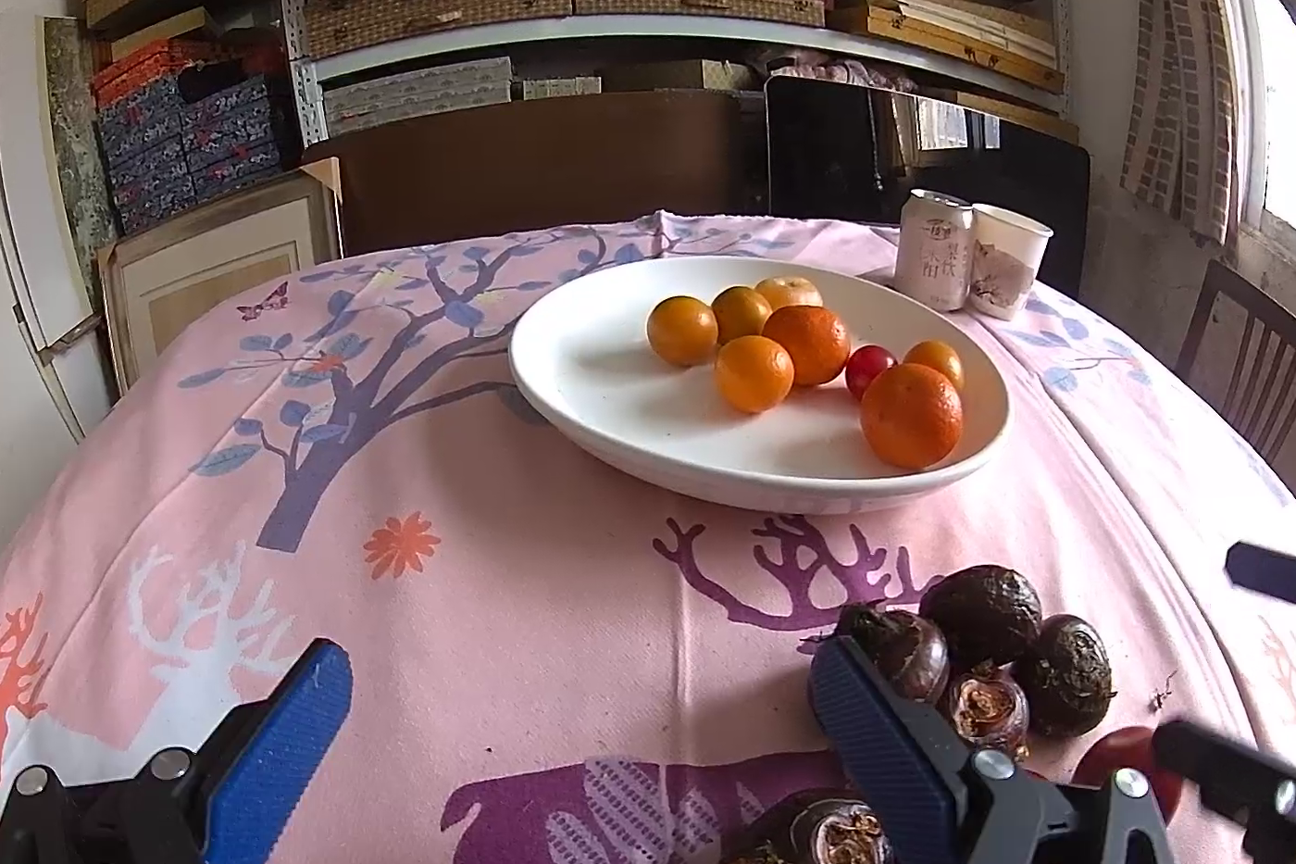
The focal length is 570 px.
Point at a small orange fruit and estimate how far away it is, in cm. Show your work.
Location: (755, 369)
Edge pixels: (753, 335), (753, 412)
Size in the image = 412 - 335 = 77 px
Real size: about 3.5 cm
Depth = focal length * real size / size in the image = 570 * 3.5 / 77 = 25.9 cm
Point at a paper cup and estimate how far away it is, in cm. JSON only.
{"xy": [1007, 251], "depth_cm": 32.3}
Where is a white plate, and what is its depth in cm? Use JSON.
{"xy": [586, 369], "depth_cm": 29.7}
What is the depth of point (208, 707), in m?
0.157
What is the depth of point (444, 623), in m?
0.186
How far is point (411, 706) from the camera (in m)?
0.162
